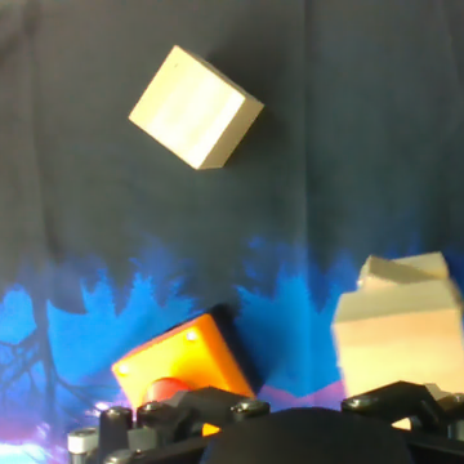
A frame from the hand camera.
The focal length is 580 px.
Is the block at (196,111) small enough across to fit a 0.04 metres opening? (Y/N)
N.
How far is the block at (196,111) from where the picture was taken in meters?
0.397 metres.
